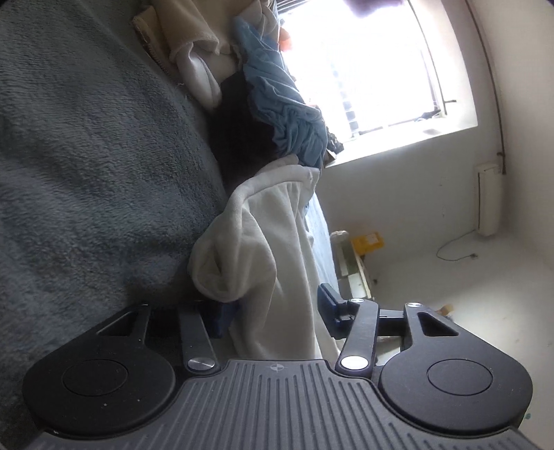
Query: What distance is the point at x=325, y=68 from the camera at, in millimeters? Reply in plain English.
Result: Measured from the camera, the point at x=325, y=68 is 2272 millimeters away.
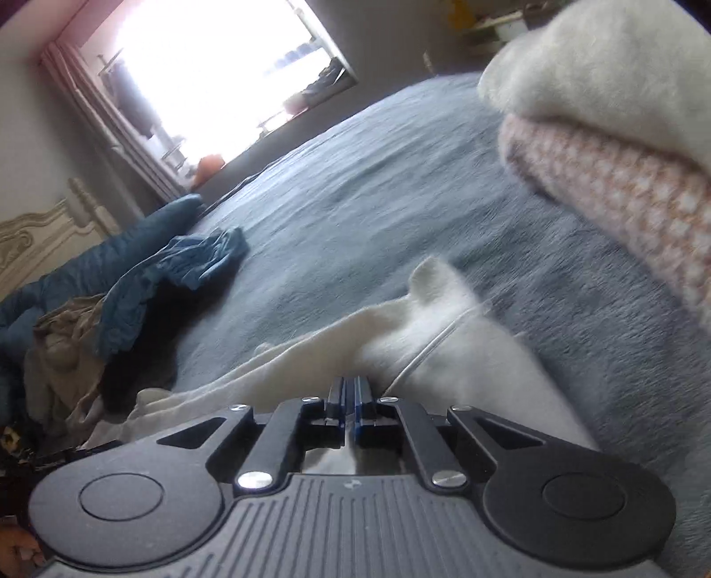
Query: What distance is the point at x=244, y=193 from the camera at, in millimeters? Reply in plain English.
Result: Measured from the camera, the point at x=244, y=193 is 1149 millimeters away.
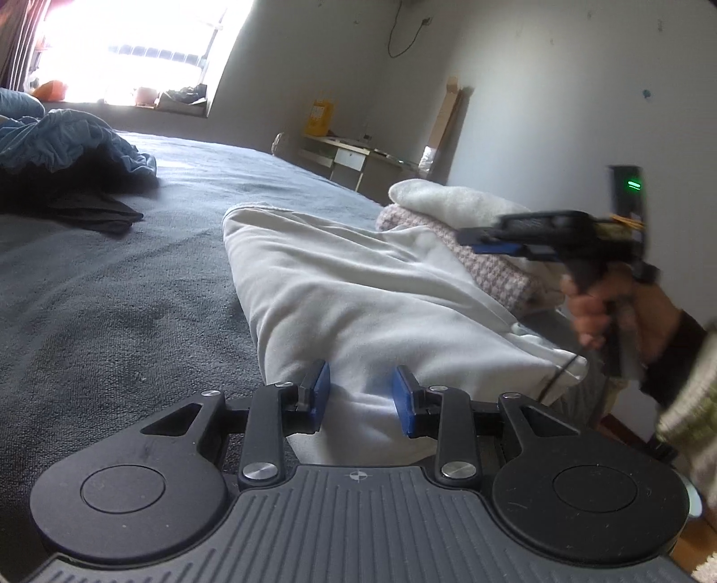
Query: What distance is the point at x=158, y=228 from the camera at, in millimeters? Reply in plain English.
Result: Measured from the camera, the point at x=158, y=228 is 299 millimeters away.
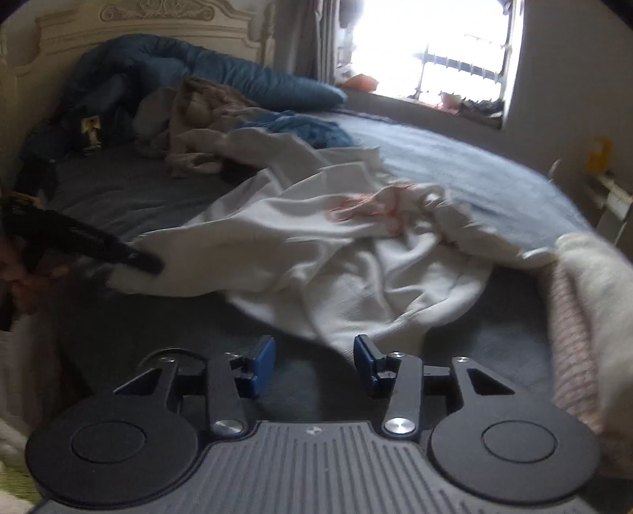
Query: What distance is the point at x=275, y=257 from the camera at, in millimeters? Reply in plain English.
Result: Measured from the camera, the point at x=275, y=257 is 299 millimeters away.
